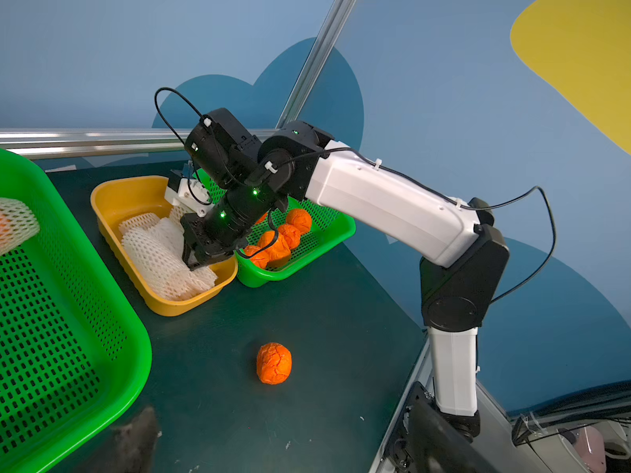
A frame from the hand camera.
TCP lateral offset to the perforated green plastic basket at <31, 347>: left 30 centimeters
the orange at <273, 359> L/R: left
fingertip plane to the perforated green plastic basket at <31, 347>: 17 centimeters
TCP to the orange at <273, 359> along tool axis: 24 centimeters
